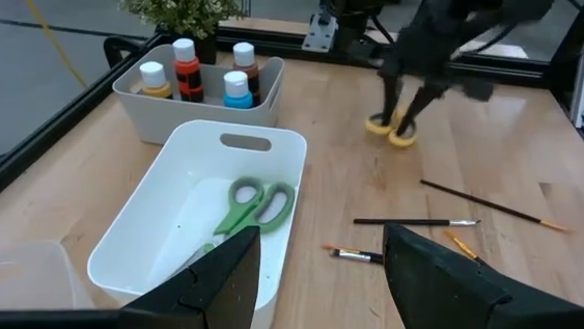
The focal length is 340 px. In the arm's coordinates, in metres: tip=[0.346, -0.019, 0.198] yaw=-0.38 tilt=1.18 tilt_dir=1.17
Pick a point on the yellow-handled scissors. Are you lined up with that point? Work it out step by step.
Yellow-handled scissors: at (391, 131)
Going straight down, the gripper lands: below the image
Offset right in the image ≈ 0.139 m
Offset up in the image ≈ 0.310 m
Image right, in the arm's axes = (cos(yaw), sin(yaw)) = (cos(-0.38), sin(-0.38)) = (0.929, -0.371)
Image up, in the arm's axes = (-sin(yaw), cos(yaw)) = (0.371, 0.929)
Move = offset right × image right + offset up × image up = 0.139 × (0.929, -0.371) + 0.310 × (0.371, 0.929) = (0.244, 0.236) m
Goal = tip + move = (0.346, -0.019) + (0.244, 0.236) = (0.590, 0.217) m
Distance to move = √(0.244² + 0.236²) = 0.339 m
Lined up (within 0.02 m)? 0.339 ≥ 0.02, so no
